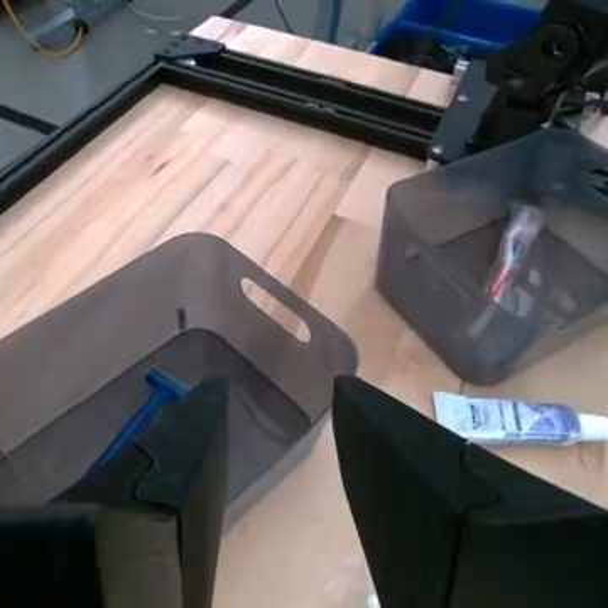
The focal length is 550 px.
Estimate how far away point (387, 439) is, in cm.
7.7
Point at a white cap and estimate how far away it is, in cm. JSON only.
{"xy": [595, 424], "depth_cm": 32.9}
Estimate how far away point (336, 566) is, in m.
0.292
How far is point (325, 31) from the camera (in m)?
2.242
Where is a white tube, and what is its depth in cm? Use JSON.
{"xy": [487, 421], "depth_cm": 33.9}
